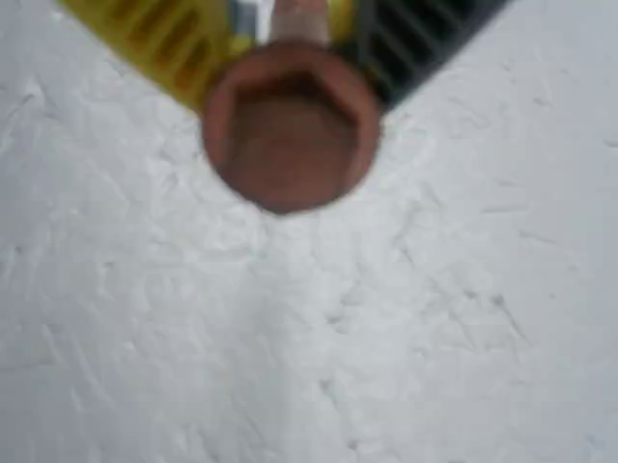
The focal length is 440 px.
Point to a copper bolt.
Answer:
(291, 135)

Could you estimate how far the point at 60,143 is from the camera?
0.684ft

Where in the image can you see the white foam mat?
(319, 367)

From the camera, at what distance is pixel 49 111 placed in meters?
0.204

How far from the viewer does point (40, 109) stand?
0.671 ft

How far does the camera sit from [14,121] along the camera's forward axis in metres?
0.207

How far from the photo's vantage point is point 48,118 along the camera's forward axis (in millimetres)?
205
